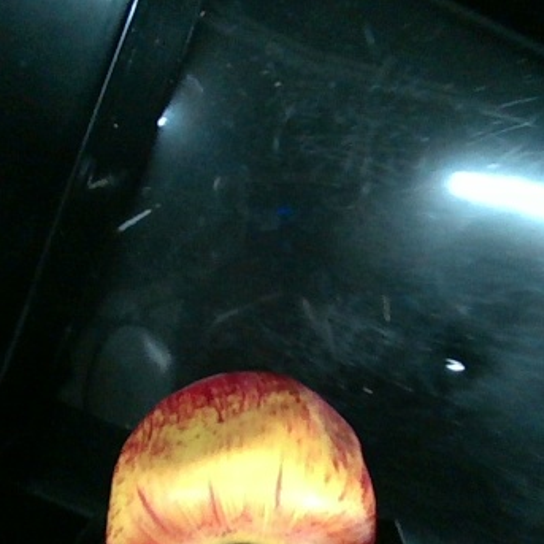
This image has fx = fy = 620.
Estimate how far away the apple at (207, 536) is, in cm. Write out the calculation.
True size ≈ 5.9 cm
Edges: (107, 536), (375, 536)
Size in pixels = 375 − 107 = 268 px
Distance = focal length × true size ÷ size in pixels = 620 × 5.9 ÷ 268 = 13.6 cm
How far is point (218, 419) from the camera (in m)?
0.14
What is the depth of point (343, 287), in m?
0.22
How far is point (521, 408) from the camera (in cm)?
22.5
